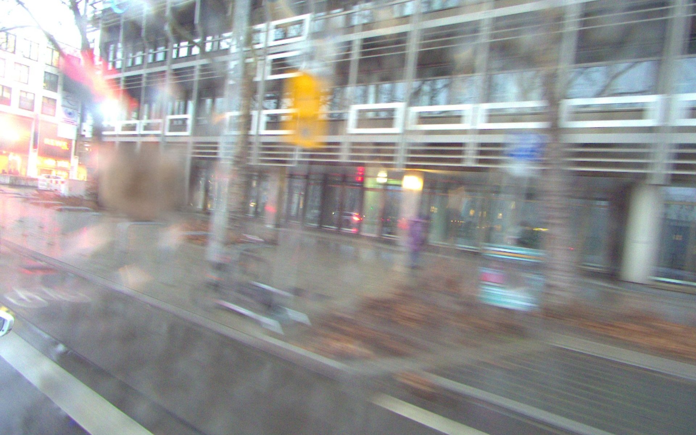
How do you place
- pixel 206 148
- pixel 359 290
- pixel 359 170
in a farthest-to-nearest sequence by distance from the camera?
pixel 206 148 → pixel 359 170 → pixel 359 290

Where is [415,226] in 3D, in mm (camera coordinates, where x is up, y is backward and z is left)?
(12, -10226, -1893)

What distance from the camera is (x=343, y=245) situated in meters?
14.7

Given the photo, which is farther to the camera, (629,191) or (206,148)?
(206,148)

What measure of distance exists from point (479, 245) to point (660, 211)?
21.3 feet

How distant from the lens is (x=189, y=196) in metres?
22.3

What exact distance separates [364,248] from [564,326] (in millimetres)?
8771

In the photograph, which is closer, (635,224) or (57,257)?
(57,257)

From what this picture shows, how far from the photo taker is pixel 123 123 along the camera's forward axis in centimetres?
2301

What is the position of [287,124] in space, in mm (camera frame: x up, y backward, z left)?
(1229, -4449, 771)

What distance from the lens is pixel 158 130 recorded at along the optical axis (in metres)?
23.0

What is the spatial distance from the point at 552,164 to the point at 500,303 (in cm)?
306

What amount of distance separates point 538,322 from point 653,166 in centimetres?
700

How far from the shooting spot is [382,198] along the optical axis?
717 inches

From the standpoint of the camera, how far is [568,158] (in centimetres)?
667

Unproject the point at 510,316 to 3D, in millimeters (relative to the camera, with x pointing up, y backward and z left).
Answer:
(-1477, -6136, -2769)

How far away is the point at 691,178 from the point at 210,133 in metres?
20.7

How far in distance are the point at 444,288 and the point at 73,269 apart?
7.21 m

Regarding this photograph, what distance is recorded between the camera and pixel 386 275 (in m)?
9.00

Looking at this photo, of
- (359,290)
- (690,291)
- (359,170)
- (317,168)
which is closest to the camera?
(359,290)

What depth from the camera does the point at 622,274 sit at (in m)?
11.2

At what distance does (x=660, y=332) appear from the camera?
5.79 meters

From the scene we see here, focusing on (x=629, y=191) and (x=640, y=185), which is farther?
(x=629, y=191)
